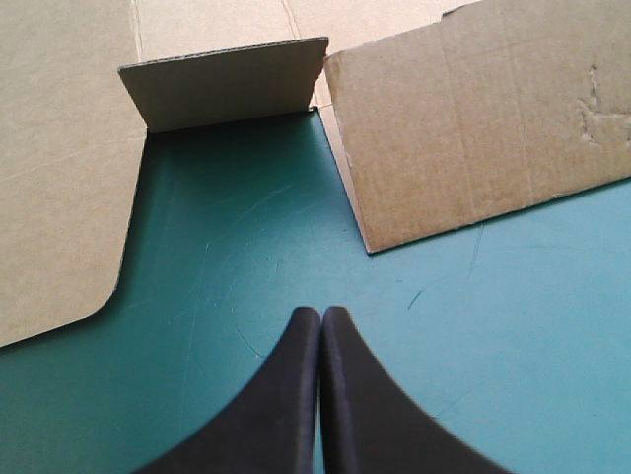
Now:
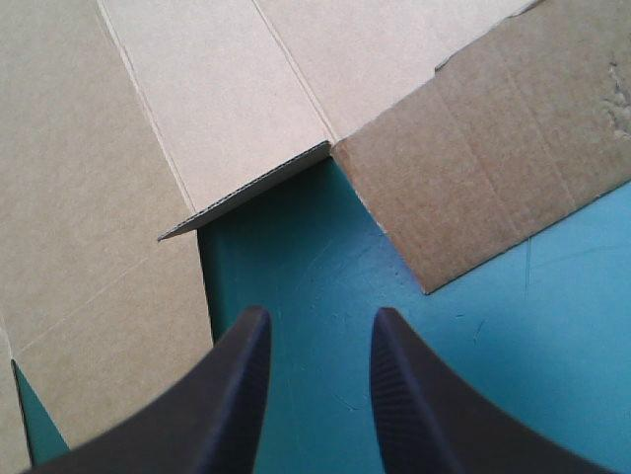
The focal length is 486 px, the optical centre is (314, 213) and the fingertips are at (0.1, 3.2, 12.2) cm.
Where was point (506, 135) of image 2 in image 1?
[488, 103]
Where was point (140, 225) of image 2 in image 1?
[85, 121]
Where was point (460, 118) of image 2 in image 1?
[453, 70]
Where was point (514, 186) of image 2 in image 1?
[483, 158]
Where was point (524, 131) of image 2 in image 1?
[505, 104]
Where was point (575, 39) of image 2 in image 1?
[567, 32]
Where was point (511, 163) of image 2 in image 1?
[486, 133]
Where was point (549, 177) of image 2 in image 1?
[516, 160]
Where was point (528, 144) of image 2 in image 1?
[506, 119]
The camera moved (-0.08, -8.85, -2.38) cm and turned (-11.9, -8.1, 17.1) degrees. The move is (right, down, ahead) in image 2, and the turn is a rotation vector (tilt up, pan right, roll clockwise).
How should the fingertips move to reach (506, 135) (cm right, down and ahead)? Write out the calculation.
In image 1: (488, 103)
Lens distortion: small
Without the rotation = (488, 103) rotated by (11.9, 8.1, -17.1) degrees = (525, -86)
Shift in y = -86 − 135 = -221 px
Pixels from centre = -86 − 213 = -299 px
Depth = (focal length × move down − pixels from centre × move ahead) ÷ shift = (486 × (-8.85) − (-299) × (-2.38)) ÷ (-221) = (-4301.1 − 711.62) ÷ (-221) = -5012.72 ÷ (-221) = 22.7 cm
Right of the camera = (x − centre x) × depth ÷ focal length = (506 − 314) × 22.7 ÷ 486 = 9.0 cm
Down from the camera = (y − centre y) × depth ÷ focal length = (135 − 213) × 22.7 ÷ 486 = -3.6 cm
Offset = (right, down, depth) − fingertips = (9.0, -3.6, 22.7) − (0.1, 3.2, 12.2) = (8.9, -6.8, 10.5) cm
Between the fingers? no
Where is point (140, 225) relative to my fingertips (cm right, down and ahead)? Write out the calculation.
In image 1: (85, 121)
Lens distortion: small
Without the rotation = (85, 121) rotated by (11.9, 8.1, -17.1) degrees = (124, 84)
Shift in y = 84 − 225 = -141 px
Pixels from centre = 84 − 213 = -129 px
Depth = (focal length × move down − pixels from centre × move ahead) ÷ shift = (486 × (-8.85) − (-129) × (-2.38)) ÷ (-141) = (-4301.1 − 307.02) ÷ (-141) = -4608.12 ÷ (-141) = 32.7 cm
Right of the camera = (x − centre x) × depth ÷ focal length = (140 − 314) × 32.7 ÷ 486 = -11.7 cm
Down from the camera = (y − centre y) × depth ÷ focal length = (225 − 213) × 32.7 ÷ 486 = 0.8 cm
Offset = (right, down, depth) − fingertips = (-11.7, 0.8, 32.7) − (0.1, 3.2, 12.2) = (-11.8, -2.4, 20.5) cm
Between the fingers? no
